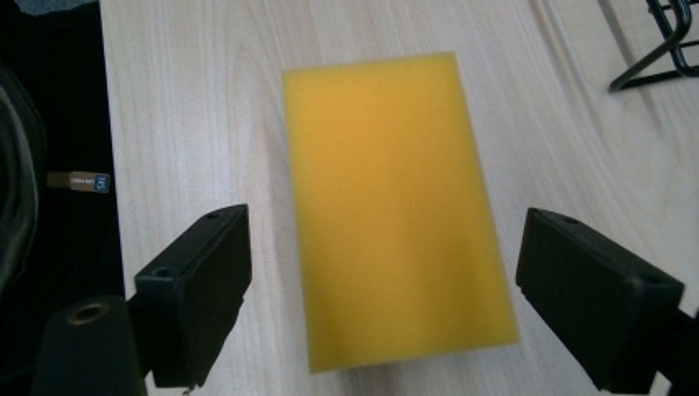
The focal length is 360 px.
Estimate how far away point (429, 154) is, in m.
0.132
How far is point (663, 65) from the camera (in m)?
0.176
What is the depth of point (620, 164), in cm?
16.5
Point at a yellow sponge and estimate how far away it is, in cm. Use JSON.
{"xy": [406, 299], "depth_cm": 12.0}
